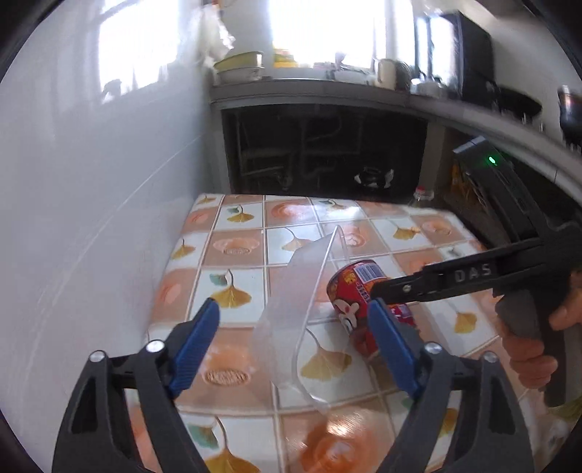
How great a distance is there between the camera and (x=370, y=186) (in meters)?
1.090

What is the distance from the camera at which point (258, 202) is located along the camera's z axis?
1.598 ft

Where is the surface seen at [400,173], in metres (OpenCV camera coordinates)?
(0.656, -0.425, 1.175)

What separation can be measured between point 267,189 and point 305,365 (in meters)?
1.390

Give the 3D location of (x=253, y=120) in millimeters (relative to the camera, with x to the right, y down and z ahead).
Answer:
(-228, -763, 1217)

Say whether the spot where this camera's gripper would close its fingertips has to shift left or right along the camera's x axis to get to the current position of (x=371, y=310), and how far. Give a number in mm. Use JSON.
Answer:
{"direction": "right", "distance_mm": 42}

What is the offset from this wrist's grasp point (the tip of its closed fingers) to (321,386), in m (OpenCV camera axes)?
(0.030, 0.103, 0.055)

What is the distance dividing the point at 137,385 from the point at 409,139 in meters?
1.380

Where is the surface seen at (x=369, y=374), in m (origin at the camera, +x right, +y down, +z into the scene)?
(0.080, 0.132, 0.191)

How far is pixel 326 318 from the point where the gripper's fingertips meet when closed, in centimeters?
13.8

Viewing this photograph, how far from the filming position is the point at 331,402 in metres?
0.171

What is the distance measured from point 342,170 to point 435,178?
59.8cm

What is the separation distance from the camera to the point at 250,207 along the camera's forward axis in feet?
1.544

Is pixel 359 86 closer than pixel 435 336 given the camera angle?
No

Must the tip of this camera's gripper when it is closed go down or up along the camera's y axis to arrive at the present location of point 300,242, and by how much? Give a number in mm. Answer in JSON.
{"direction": "up", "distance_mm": 38}

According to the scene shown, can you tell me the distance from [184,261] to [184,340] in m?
0.286

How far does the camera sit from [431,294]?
0.385 feet

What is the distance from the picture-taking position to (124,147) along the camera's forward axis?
23.1 cm

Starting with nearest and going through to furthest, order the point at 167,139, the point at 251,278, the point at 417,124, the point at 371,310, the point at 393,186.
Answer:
1. the point at 371,310
2. the point at 251,278
3. the point at 167,139
4. the point at 417,124
5. the point at 393,186

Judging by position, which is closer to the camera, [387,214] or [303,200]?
[387,214]

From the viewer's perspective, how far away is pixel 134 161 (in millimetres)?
262

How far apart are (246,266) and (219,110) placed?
2.740 feet

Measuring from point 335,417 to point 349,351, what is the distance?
0.247ft

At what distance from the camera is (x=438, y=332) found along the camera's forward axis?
0.217 m

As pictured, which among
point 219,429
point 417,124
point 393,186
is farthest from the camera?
point 393,186

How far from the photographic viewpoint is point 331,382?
0.188 metres
